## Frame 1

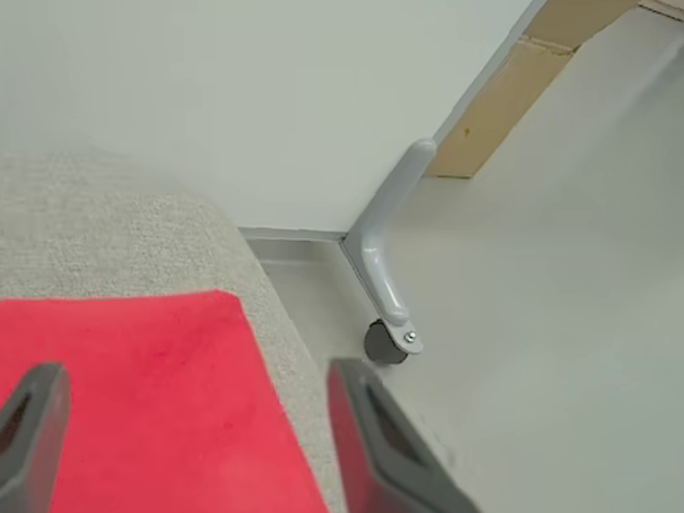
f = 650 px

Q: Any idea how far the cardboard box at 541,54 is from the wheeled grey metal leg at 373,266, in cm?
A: 56.0 centimeters
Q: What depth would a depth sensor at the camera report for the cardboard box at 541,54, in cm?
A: 127.2 centimeters
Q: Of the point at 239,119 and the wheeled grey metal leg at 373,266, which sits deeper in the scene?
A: the wheeled grey metal leg at 373,266
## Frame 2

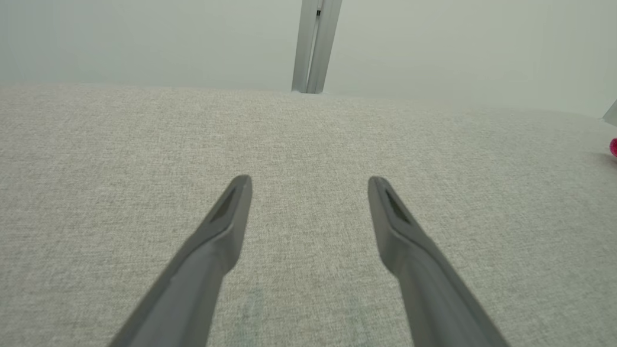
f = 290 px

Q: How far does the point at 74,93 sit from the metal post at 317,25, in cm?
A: 45.4 centimeters
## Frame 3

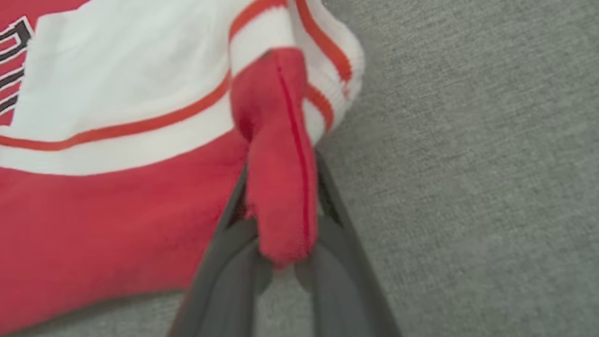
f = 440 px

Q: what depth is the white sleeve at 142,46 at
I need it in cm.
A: 14.8 centimeters
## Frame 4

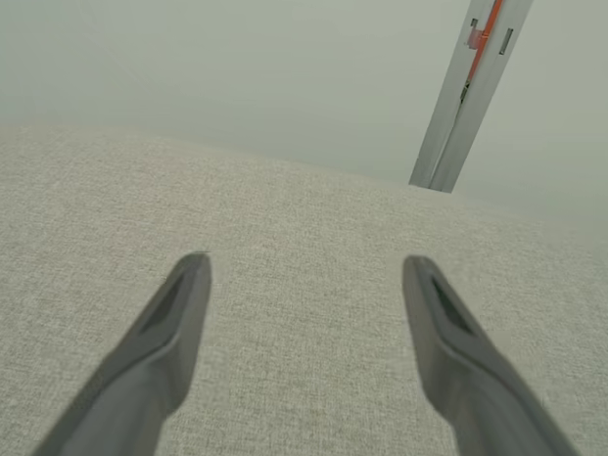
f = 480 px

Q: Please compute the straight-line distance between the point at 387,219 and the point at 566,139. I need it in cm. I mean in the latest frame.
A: 50.0 centimeters
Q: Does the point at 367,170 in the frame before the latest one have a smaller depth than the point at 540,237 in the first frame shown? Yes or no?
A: yes
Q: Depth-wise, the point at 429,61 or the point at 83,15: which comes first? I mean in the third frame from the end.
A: the point at 83,15
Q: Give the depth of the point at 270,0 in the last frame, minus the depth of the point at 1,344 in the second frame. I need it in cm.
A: 55.5 centimeters
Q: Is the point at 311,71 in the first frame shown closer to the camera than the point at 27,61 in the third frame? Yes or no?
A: no
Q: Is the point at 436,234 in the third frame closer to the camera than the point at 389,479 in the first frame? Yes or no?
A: no
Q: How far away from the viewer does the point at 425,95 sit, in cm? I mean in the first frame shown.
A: 82.1 centimeters
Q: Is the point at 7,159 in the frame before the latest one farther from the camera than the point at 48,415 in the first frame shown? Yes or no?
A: yes
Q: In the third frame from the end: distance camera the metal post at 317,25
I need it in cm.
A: 57.8 centimeters
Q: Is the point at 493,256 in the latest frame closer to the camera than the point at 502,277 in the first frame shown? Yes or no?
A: yes
